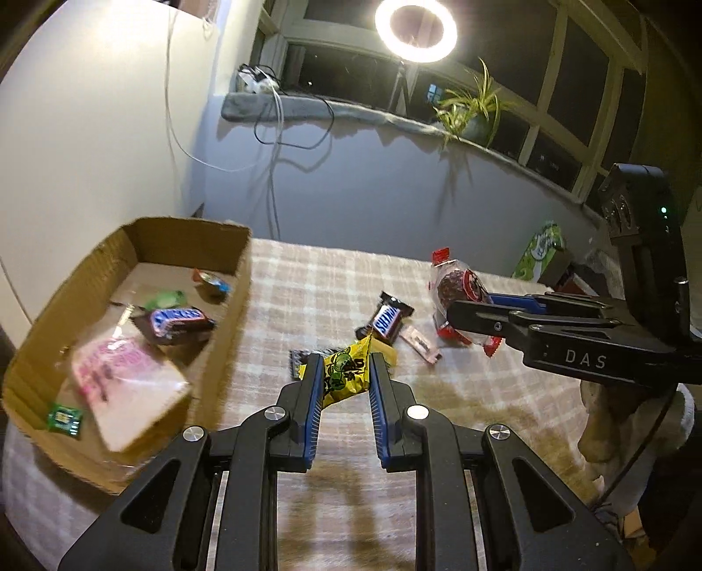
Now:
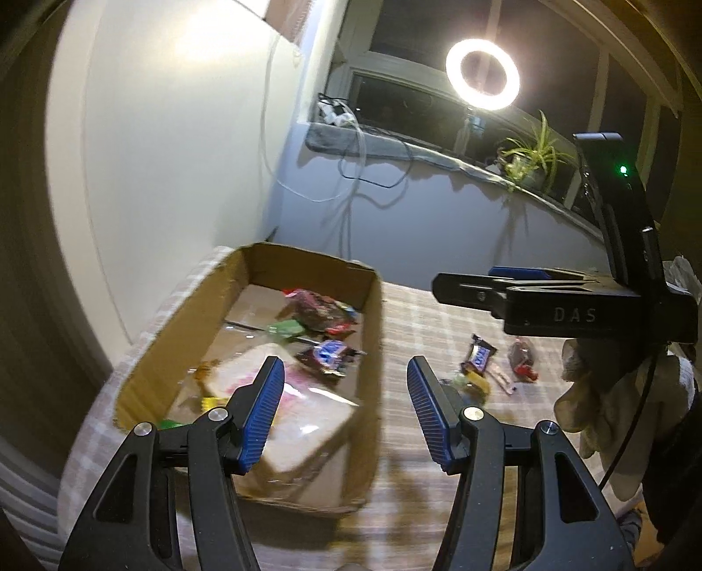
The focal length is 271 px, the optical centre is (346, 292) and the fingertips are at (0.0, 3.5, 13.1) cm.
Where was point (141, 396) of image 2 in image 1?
[27, 380]
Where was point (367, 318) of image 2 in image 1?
[238, 281]
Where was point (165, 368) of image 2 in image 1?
[47, 353]
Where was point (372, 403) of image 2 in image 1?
[215, 379]
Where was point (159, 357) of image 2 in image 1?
[39, 342]
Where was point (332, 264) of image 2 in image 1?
[208, 228]
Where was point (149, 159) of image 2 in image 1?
[38, 157]
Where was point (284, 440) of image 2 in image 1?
[116, 418]
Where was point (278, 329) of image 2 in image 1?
[151, 304]
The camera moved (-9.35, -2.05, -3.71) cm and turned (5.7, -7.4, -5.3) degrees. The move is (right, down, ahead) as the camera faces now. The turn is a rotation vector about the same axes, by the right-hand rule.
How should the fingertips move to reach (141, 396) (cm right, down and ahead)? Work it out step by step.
In image 1: (27, 380)
Lens distortion: too large to triangulate
Depth ≈ 14.3 cm
Right of the camera ≈ -14.8 cm
Down from the camera ≈ 7.5 cm
From the fingertips = (right, down, depth) − fingertips = (-14.8, 7.5, 14.3) − (0.0, 3.5, 13.1) = (-14.8, 4.0, 1.2) cm
If I closed now, would that point be between the fingertips? no
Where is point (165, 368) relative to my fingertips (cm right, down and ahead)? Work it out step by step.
In image 1: (47, 353)
Lens distortion: too large to triangulate
Depth ≈ 17.5 cm
Right of the camera ≈ -14.5 cm
Down from the camera ≈ 6.1 cm
From the fingertips = (right, down, depth) − fingertips = (-14.5, 6.1, 17.5) − (0.0, 3.5, 13.1) = (-14.5, 2.6, 4.4) cm
If I closed now, would that point be between the fingertips? no
